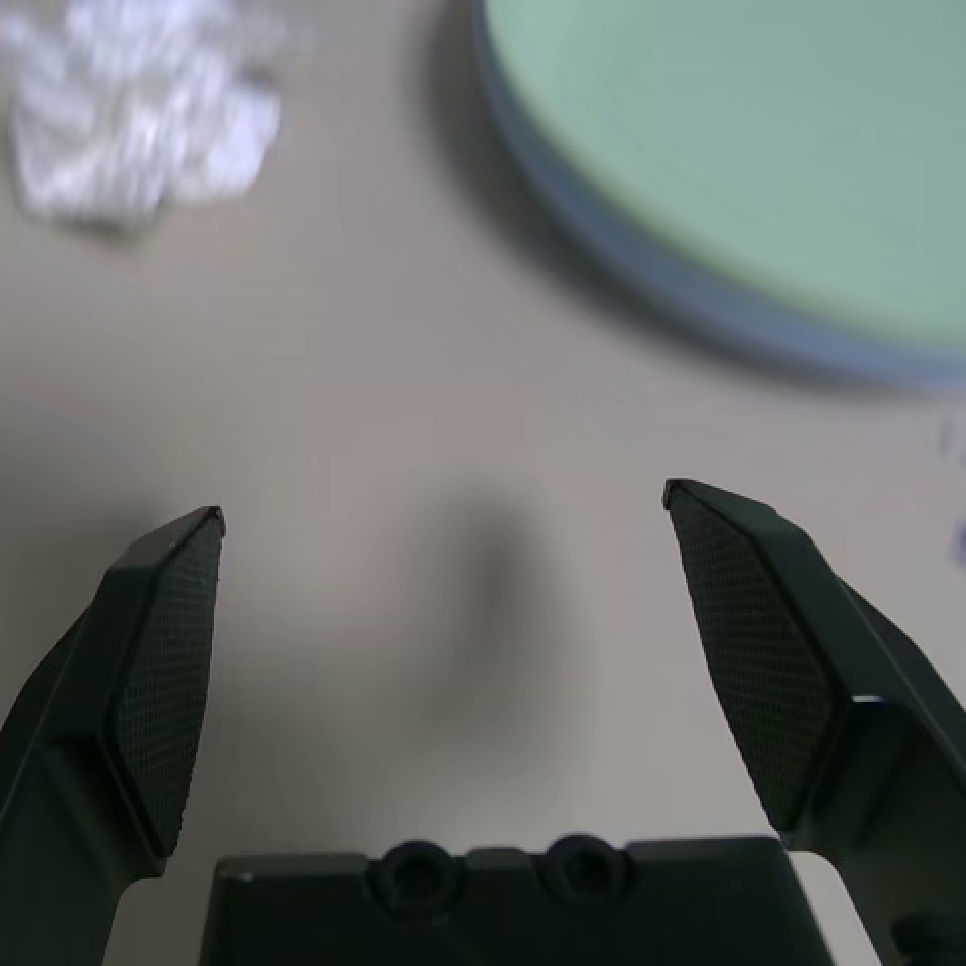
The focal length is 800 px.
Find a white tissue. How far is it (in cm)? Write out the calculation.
Location: (146, 105)
Edges: (13, 113), (279, 113)
Size in the image = 279 - 13 = 266 px
Real size ≈ 6.3 cm
Distance = focal length * real size / size in the image = 800 * 6.3 / 266 = 18.9 cm
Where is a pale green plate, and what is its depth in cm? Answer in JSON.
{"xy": [831, 152], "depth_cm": 20.9}
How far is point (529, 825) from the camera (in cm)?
13.8
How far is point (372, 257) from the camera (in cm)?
18.6
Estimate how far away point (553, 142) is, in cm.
17.8
